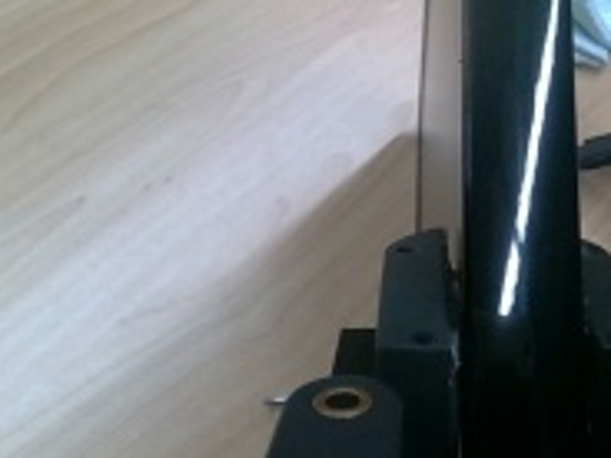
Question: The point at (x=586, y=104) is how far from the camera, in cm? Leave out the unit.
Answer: 41.9

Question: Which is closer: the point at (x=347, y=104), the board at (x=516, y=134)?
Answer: board at (x=516, y=134)

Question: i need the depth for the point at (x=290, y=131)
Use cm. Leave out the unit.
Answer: 38.7

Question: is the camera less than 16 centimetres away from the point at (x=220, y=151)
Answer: No

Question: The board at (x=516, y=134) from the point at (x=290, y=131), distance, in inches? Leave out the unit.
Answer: 12.1

